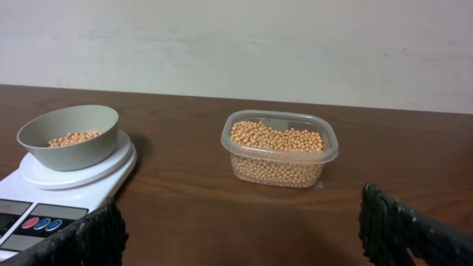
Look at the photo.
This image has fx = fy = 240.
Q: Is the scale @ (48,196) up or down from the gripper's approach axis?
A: Down.
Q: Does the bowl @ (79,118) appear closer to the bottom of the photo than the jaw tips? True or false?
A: False.
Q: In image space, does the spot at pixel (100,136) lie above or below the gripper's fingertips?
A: Above.
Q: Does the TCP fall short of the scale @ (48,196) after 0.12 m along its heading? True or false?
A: True.
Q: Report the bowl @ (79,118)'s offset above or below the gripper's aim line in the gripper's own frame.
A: Down by 6.7 cm.
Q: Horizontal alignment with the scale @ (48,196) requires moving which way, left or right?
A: Left.
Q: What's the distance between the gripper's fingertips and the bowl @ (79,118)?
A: Approximately 38.0 cm.
